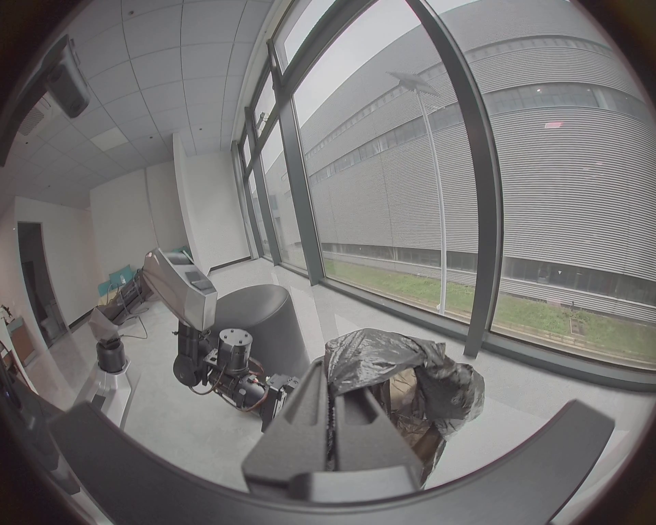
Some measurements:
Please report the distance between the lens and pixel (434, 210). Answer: approximately 69.8 cm
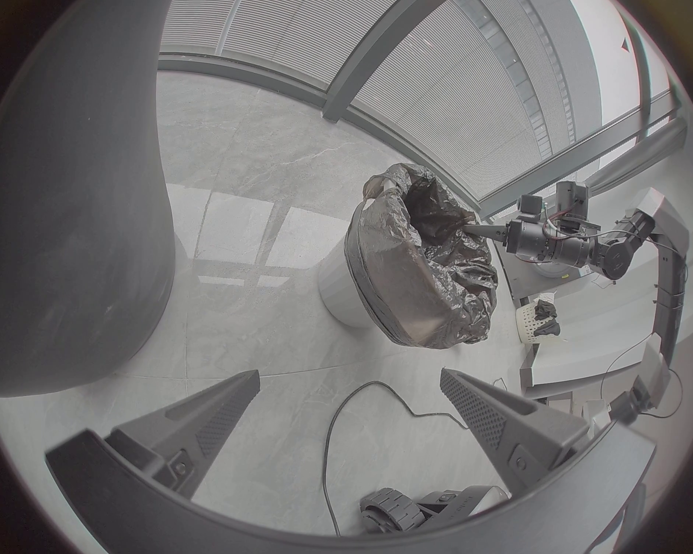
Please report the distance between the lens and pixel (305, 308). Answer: approximately 34.5 cm
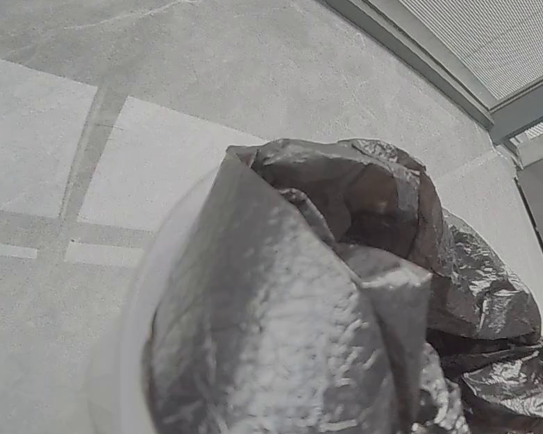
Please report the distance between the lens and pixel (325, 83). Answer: approximately 67.3 cm
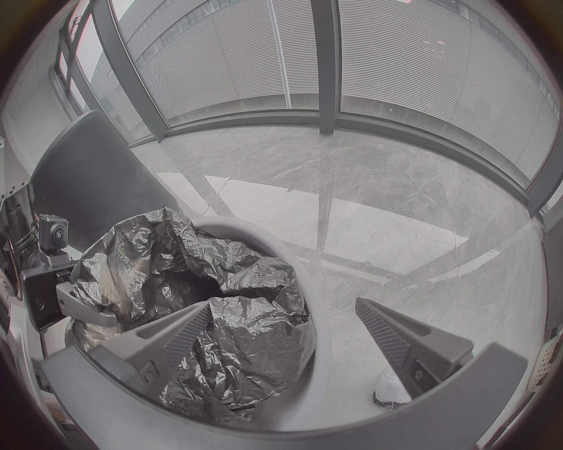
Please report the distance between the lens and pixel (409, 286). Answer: approximately 26.5 cm
